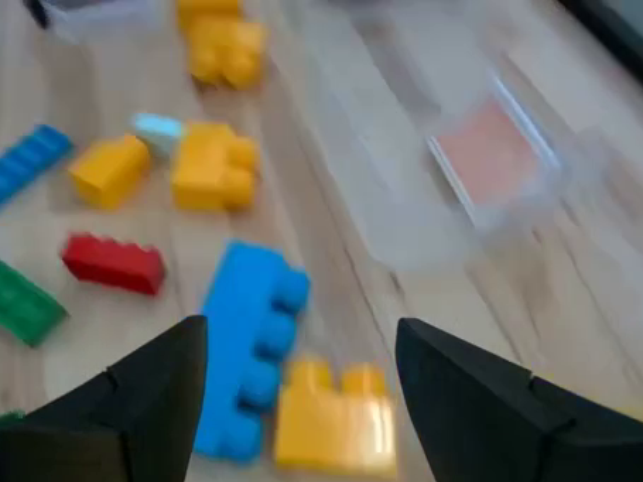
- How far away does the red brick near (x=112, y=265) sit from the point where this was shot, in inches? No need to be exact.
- Maybe 12 in.
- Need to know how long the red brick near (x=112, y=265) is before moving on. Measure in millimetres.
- 69 mm end to end.
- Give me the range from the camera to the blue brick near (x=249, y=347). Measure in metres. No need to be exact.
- Roughly 0.27 m.
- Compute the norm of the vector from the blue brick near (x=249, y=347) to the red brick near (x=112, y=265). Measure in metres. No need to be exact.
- approx 0.10 m
